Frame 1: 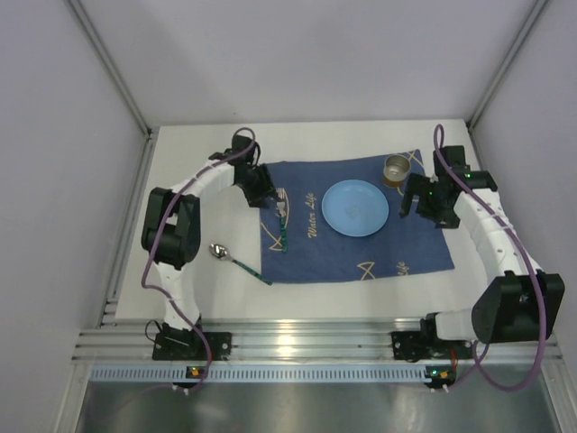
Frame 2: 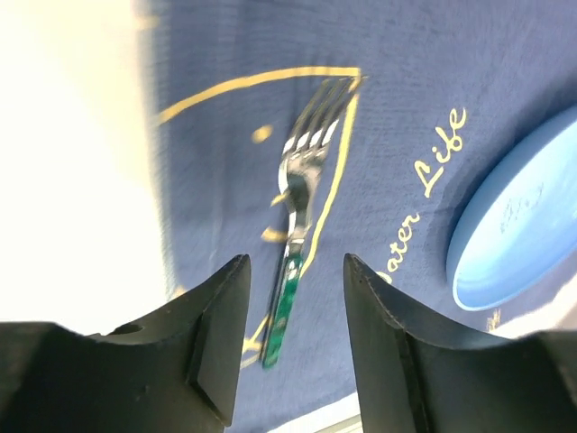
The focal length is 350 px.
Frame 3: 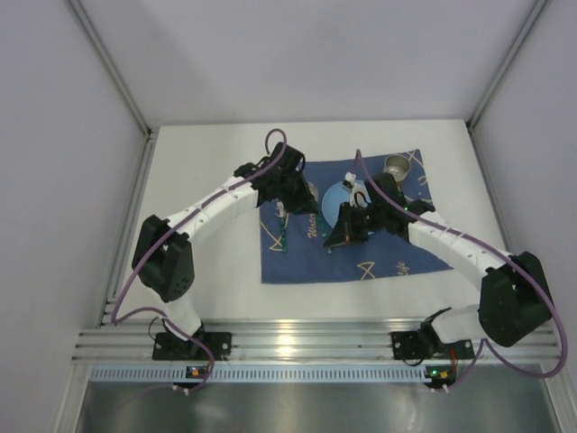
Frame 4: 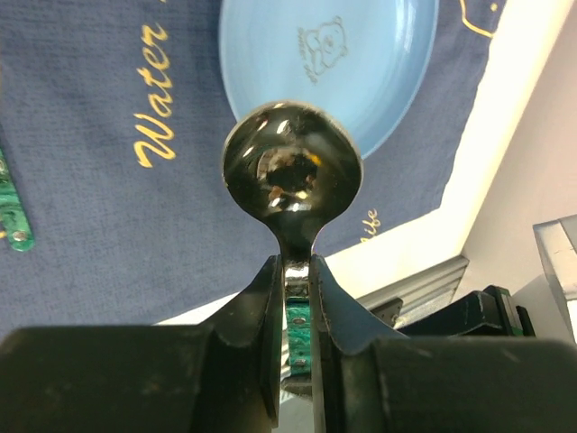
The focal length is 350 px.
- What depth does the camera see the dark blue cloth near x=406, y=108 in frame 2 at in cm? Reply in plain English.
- The image puts the dark blue cloth near x=406, y=108 in frame 2 at a depth of 17.8 cm.
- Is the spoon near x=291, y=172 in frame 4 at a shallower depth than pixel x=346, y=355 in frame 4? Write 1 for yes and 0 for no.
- 0
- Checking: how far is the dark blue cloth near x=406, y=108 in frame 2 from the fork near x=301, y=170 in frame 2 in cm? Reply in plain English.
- Taking depth into account, the dark blue cloth near x=406, y=108 in frame 2 and the fork near x=301, y=170 in frame 2 are 6.3 cm apart.
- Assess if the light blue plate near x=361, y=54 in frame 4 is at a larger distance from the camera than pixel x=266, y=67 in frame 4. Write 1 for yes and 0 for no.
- 1
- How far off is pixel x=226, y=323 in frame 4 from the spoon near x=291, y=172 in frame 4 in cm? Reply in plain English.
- In the real scene, the spoon near x=291, y=172 in frame 4 and pixel x=226, y=323 in frame 4 are separated by 5.3 cm, point to point.
